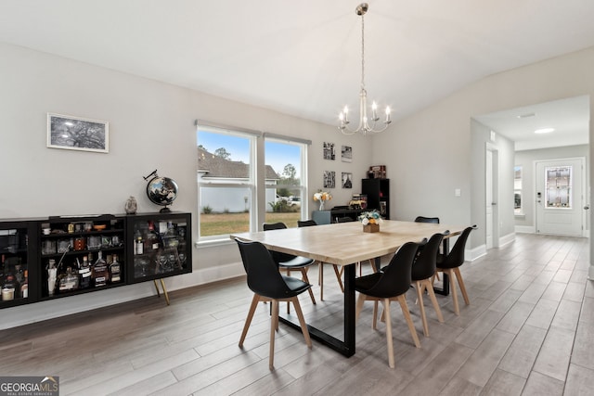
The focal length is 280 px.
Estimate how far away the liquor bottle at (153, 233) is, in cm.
302.7
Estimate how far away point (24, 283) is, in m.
2.320
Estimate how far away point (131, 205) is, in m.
2.926
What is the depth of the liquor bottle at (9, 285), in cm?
228.5
